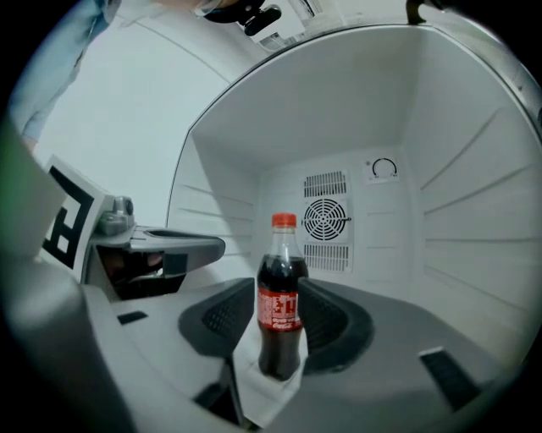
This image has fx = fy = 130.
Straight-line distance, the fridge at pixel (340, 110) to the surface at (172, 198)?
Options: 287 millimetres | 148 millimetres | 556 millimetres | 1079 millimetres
287 millimetres
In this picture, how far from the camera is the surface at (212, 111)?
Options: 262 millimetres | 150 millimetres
150 millimetres
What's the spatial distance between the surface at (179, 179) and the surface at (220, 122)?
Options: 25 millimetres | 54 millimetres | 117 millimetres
117 millimetres
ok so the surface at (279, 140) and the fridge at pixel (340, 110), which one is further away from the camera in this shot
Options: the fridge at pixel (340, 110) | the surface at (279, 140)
the surface at (279, 140)
